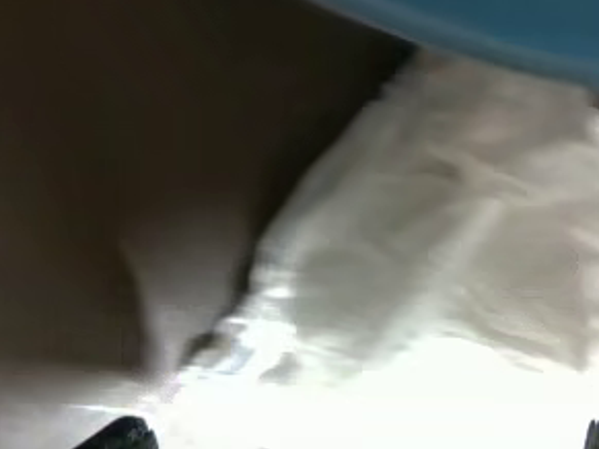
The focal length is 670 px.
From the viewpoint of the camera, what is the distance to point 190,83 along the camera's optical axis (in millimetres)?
102

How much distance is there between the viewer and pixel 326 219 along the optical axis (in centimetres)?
10.6

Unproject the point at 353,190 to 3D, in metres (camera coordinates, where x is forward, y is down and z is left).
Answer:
(0.105, -0.005, -0.009)

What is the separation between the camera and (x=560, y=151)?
4.00 inches

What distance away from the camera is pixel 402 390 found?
0.11 metres

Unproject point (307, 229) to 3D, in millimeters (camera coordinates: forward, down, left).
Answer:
(106, 1, -2)

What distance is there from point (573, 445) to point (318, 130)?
2.82 inches

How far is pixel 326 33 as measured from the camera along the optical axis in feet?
0.34

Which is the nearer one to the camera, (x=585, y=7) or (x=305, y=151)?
(x=585, y=7)

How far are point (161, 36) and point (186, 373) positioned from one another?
0.177 feet

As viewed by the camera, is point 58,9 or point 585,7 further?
point 58,9

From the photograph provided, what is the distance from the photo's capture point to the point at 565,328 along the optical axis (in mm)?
105

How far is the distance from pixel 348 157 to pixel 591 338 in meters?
0.05

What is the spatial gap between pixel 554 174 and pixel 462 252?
0.75 inches

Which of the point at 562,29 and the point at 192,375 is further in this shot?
the point at 192,375

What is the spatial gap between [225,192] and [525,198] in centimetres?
4.7

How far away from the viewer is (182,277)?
0.11 metres

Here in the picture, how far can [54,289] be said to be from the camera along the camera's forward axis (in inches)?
4.18

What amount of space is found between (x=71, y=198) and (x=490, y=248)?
0.212 feet

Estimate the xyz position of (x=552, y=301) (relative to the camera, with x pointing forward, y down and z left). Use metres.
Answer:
(0.104, 0.012, -0.041)

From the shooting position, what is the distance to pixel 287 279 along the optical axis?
4.28 inches
